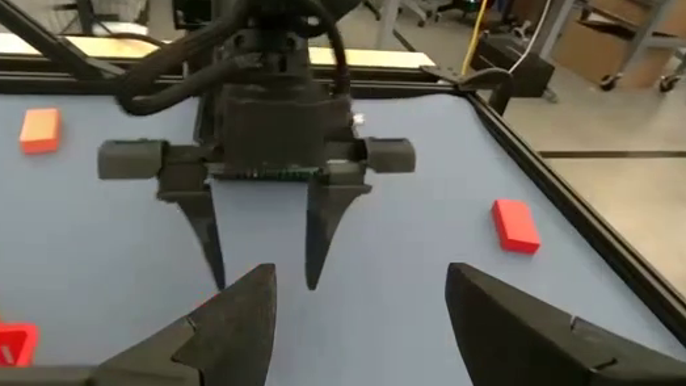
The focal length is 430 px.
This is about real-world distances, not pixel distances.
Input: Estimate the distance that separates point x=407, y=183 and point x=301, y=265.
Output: 16.1 cm
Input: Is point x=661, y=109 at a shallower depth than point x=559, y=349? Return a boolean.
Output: False
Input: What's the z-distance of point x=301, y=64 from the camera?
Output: It's about 18.6 cm away.
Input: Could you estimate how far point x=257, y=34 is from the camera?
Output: About 18.4 cm from the camera.
